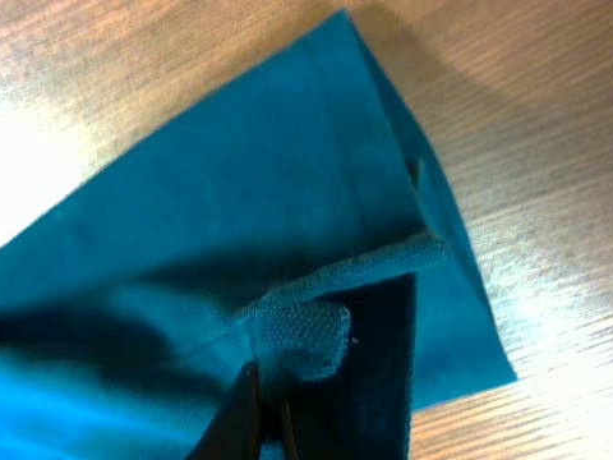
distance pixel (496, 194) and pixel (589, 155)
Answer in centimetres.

About 4.3cm.

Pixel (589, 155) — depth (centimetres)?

Close to 19.4cm.

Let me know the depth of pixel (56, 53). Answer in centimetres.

About 17.1cm from the camera.

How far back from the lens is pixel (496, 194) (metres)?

It's about 0.199m away.

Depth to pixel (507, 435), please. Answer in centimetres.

Around 24.6cm.

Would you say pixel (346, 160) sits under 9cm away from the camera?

Nope.

